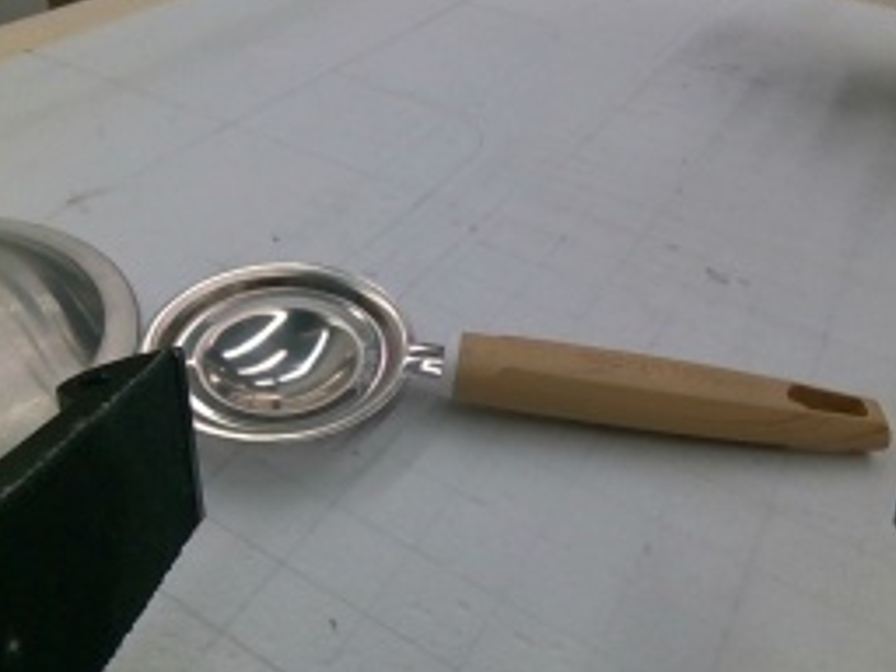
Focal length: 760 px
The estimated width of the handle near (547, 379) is 1.9 cm.
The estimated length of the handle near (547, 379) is 11.7 cm.
